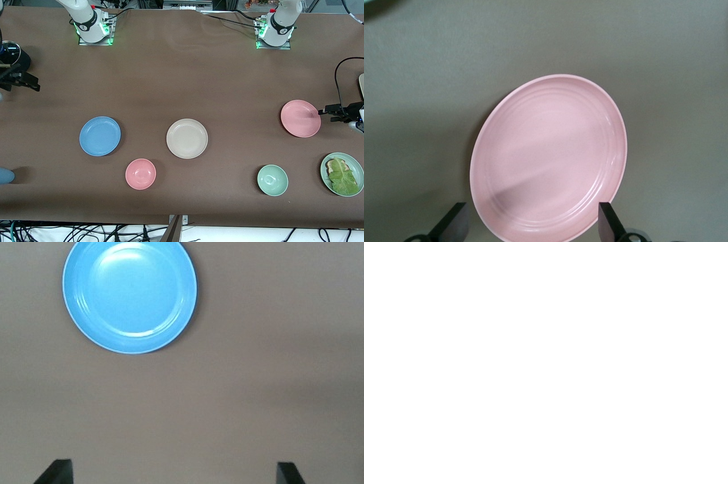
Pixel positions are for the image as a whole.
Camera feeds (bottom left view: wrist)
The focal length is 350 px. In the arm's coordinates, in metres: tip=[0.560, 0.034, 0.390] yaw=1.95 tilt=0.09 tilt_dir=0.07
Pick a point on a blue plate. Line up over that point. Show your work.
Blue plate: pixel (130, 285)
Spot straight below the gripper: (198, 332)
Gap right in the image ≈ -0.102 m
Gap up in the image ≈ 0.074 m
Image right, in the arm's axes = (cos(yaw), sin(yaw)) = (cos(1.95), sin(1.95)) = (-0.370, 0.929)
Image up, in the arm's axes = (-sin(yaw), cos(yaw)) = (-0.929, -0.370)
Move = gap right · image right + gap up · image up = -0.102 · (-0.370, 0.929) + 0.074 · (-0.929, -0.370) = (-0.031, -0.122) m
Target = tip + move = (0.560, 0.034) + (-0.031, -0.122) = (0.529, -0.088) m
Distance to move = √((-0.031)² + (-0.122)²) = 0.126 m
Already lined up (within 0.02 m)? 0.126 ≥ 0.02, so no
